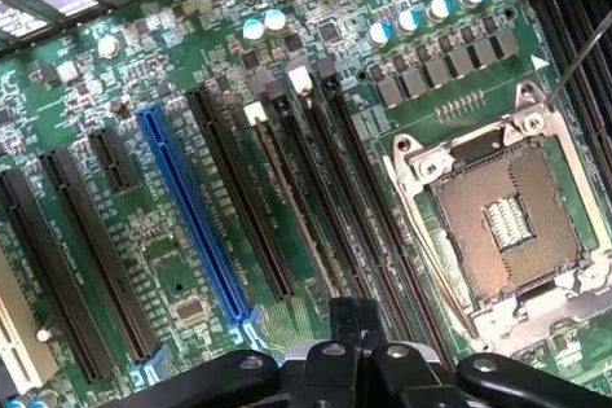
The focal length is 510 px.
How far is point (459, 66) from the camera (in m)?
0.203
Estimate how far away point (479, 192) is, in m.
0.210
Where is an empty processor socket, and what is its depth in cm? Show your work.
Location: (511, 228)
Endpoints: (481, 159), (536, 285)
Span in pixels = sqrt((536 - 481)^2 + (285 - 159)^2) = 137 px
True span: about 5.8 cm
Distance from the camera = focal length * true span / span in pixels = 510 * 5.8 / 137 = 21.6 cm
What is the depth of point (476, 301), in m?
0.211
